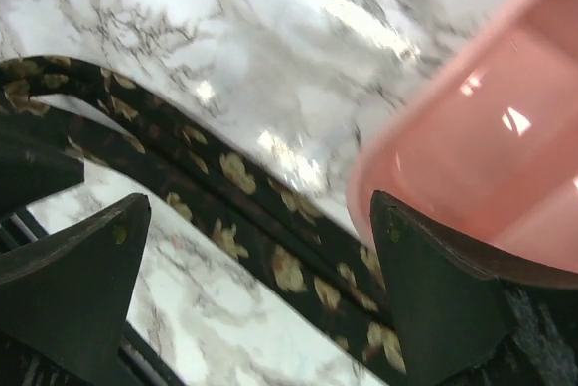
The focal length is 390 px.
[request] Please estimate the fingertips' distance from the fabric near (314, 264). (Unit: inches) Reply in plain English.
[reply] 4.8 inches, roughly.
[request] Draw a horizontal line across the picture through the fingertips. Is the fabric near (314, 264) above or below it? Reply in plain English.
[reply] In the picture, the fabric near (314, 264) is below the fingertips.
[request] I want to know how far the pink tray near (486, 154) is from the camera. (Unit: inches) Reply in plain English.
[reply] The pink tray sits about 8.4 inches away.
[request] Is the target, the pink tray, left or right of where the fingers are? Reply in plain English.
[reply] Looks like right.
